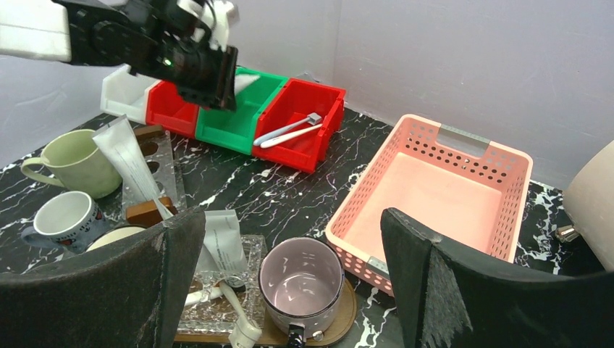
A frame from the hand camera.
Along the camera's viewing axis, pixel (385, 214) is fourteen centimetres out.
Depth-wise, of pixel (407, 310) and pixel (303, 307), the nearer is pixel (407, 310).
Pixel (174, 83) lies at roughly forty-two centimetres from the camera.
Between pixel (114, 304) and pixel (3, 93), the object deeper in the scene is pixel (3, 93).
The distance between the lens and pixel (29, 254) is forty-seven centimetres.
